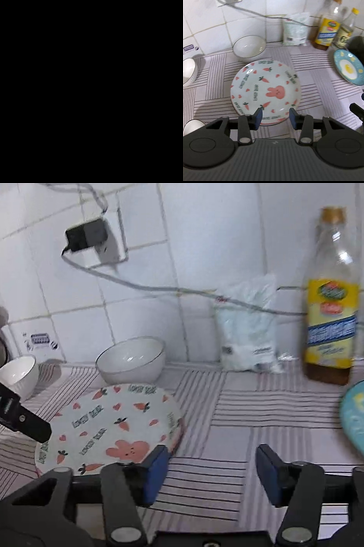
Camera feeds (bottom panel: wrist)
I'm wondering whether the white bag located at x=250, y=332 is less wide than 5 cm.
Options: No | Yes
No
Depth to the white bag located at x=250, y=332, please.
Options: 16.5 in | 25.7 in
16.5 in
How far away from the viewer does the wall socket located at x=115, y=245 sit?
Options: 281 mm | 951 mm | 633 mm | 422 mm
422 mm
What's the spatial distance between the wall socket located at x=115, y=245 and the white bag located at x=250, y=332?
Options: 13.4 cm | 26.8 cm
26.8 cm
